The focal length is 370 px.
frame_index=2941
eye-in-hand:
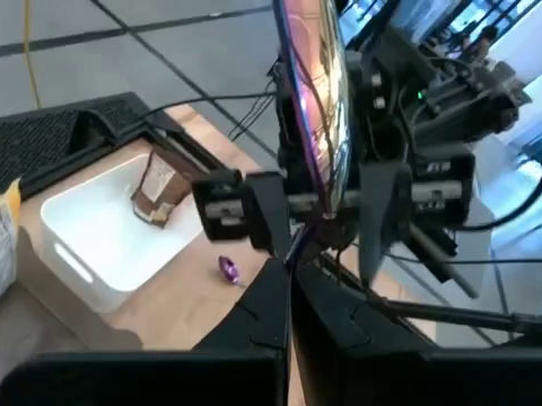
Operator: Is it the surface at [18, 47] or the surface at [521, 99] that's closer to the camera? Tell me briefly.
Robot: Closer: the surface at [521, 99]
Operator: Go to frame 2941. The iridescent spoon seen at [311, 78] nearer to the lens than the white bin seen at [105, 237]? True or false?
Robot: true
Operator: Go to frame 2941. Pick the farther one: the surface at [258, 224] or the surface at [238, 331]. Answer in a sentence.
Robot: That's the surface at [258, 224].
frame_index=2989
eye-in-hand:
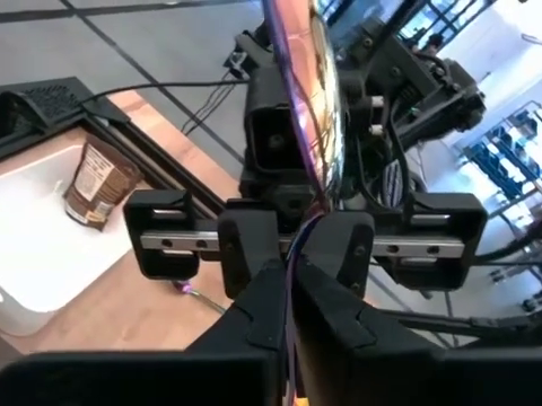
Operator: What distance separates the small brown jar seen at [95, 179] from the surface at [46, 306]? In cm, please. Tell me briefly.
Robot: Somewhere around 16.6 centimetres.
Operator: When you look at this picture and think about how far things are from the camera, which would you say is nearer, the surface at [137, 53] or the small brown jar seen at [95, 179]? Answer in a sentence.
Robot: The small brown jar seen at [95, 179] is nearer.
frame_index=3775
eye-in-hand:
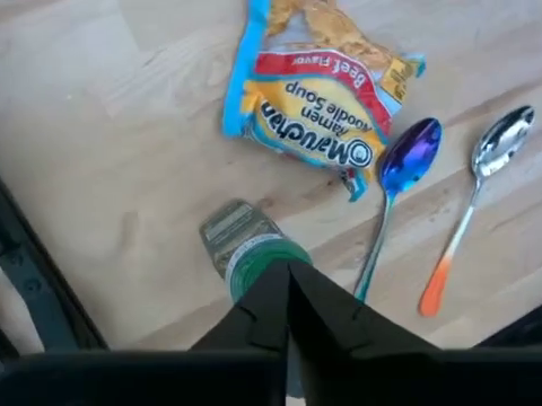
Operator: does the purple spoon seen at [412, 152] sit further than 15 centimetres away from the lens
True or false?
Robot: true
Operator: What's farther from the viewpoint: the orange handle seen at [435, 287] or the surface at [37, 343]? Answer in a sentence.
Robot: The orange handle seen at [435, 287] is more distant.
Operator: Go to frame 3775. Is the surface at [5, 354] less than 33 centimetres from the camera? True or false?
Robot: true
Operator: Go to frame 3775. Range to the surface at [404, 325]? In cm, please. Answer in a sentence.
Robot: Its depth is about 34.3 centimetres.
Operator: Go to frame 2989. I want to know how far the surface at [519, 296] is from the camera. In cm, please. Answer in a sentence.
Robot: Its depth is about 402.8 centimetres.
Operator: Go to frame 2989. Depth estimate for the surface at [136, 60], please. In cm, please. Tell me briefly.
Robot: 240.1 centimetres, roughly.
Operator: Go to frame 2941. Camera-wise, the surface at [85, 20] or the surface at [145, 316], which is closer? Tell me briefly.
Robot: Looks like the surface at [145, 316].
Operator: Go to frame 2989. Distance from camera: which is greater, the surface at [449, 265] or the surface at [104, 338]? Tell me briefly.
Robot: The surface at [104, 338], by depth.
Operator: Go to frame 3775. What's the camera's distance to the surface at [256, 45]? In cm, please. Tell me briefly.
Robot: Looks like 24.6 centimetres.
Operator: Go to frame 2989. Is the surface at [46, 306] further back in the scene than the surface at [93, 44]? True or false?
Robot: false
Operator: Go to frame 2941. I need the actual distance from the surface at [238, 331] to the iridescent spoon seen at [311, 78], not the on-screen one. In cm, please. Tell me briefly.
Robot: roughly 6.4 centimetres
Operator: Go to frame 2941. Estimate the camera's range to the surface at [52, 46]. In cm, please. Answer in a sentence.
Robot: The depth is 196.3 centimetres.
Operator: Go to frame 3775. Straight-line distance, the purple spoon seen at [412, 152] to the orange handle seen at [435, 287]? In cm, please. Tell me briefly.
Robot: Roughly 13.6 centimetres.
